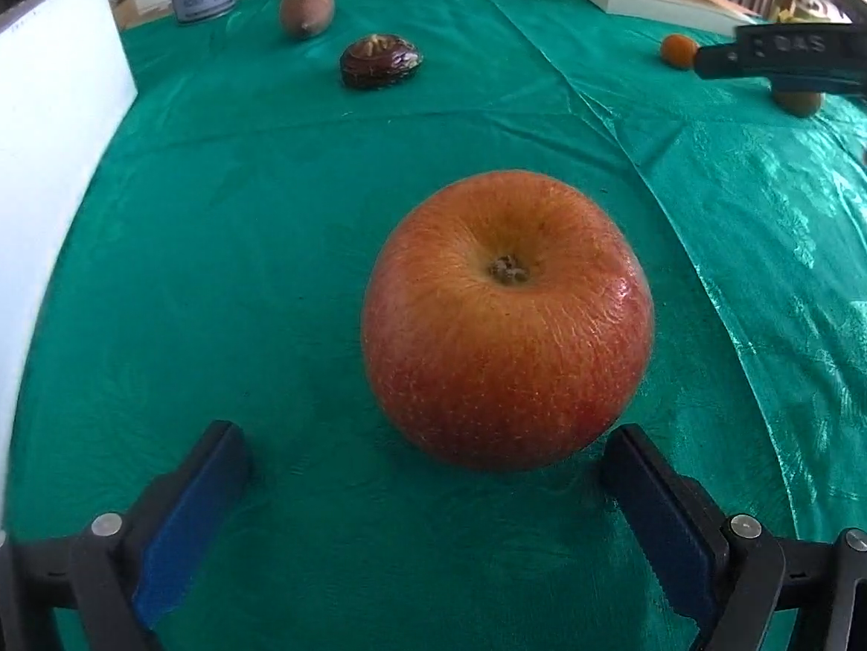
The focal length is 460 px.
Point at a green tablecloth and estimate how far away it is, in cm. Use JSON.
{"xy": [295, 226], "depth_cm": 16.6}
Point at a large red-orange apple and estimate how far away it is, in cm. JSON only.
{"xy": [507, 322], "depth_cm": 7.8}
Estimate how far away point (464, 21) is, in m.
0.299
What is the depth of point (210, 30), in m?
0.316
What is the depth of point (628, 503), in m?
0.094
